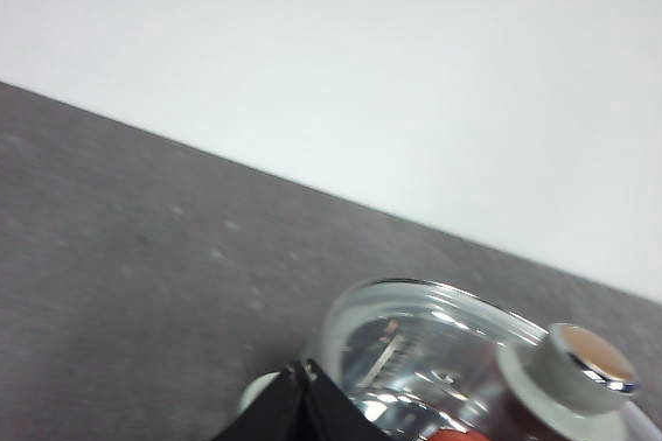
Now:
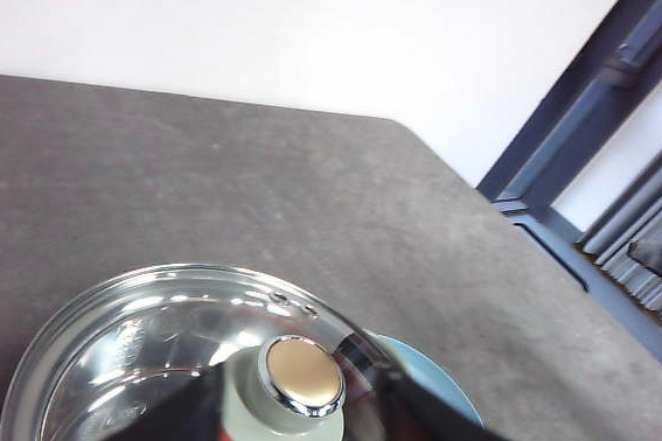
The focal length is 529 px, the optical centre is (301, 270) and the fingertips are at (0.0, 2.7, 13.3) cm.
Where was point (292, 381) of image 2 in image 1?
[588, 354]
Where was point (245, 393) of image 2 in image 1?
[532, 372]
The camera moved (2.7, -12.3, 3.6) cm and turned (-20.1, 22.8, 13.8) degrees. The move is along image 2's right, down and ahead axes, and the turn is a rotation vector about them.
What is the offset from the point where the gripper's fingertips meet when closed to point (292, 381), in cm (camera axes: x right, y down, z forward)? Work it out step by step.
Match in image 1: (588, 354)
Lens distortion: small
With the camera's turn undone = (588, 354) rotated by (20.1, -22.8, -13.8) degrees = (346, 126)
Disparity in y = 126 − 381 = -255 px
Pixels from centre = 126 − 270 = -144 px
Depth = (focal length × move down − pixels from centre × move ahead) ÷ disparity = (529 × (-12.3) − (-144) × 3.6) ÷ (-255) = (-6506.7 − (-518.4)) ÷ (-255) = -5988.3 ÷ (-255) = 23.5 cm
Right of the camera = (x − centre x) × depth ÷ focal length = (292 − 301) × 23.5 ÷ 529 = -0.4 cm
Down from the camera = (y − centre y) × depth ÷ focal length = (381 − 270) × 23.5 ÷ 529 = 4.9 cm
From the fingertips = (right, down, depth) − fingertips = (-0.4, 4.9, 23.5) − (0.0, 2.7, 13.3) = (-0.4, 2.2, 10.2) cm
If I closed now, would that point be between the fingertips? no
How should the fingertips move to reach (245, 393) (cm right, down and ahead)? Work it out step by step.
Match in image 1: (532, 372)
Lens distortion: small
With the camera's turn undone = (532, 372) rotated by (20.1, -22.8, -13.8) degrees = (303, 154)
Disparity in y = 154 − 393 = -239 px
Pixels from centre = 154 − 270 = -116 px
Depth = (focal length × move down − pixels from centre × move ahead) ÷ disparity = (529 × (-12.3) − (-116) × 3.6) ÷ (-239) = (-6506.7 − (-417.6)) ÷ (-239) = -6089.1 ÷ (-239) = 25.5 cm
Right of the camera = (x − centre x) × depth ÷ focal length = (245 − 301) × 25.5 ÷ 529 = -2.7 cm
Down from the camera = (y − centre y) × depth ÷ focal length = (393 − 270) × 25.5 ÷ 529 = 5.9 cm
From the fingertips = (right, down, depth) − fingertips = (-2.7, 5.9, 25.5) − (0.0, 2.7, 13.3) = (-2.7, 3.2, 12.2) cm
If I closed now, would that point be between the fingertips? no
